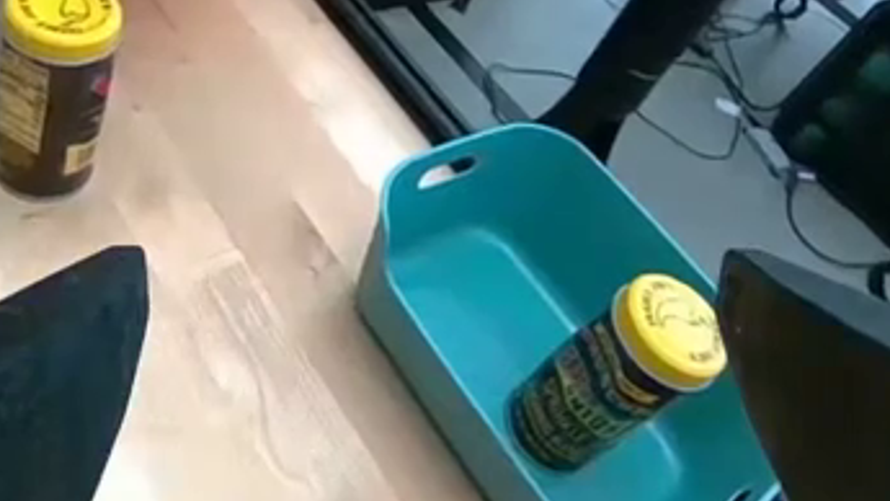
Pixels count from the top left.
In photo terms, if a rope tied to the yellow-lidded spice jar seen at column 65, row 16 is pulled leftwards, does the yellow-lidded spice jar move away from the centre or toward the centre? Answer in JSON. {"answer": "away from the centre"}
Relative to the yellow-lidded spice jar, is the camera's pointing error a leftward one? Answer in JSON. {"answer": "no"}
